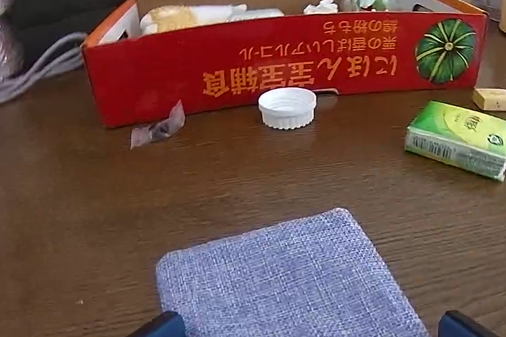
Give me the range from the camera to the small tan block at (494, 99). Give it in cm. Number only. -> 31.0
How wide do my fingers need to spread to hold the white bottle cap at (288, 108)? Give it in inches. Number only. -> 1.5
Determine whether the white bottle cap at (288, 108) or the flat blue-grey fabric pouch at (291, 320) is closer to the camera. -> flat blue-grey fabric pouch
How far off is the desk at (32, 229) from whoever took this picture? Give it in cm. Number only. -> 21.1
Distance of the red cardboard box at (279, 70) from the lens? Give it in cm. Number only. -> 30.4
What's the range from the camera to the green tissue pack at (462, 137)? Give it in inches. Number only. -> 9.5
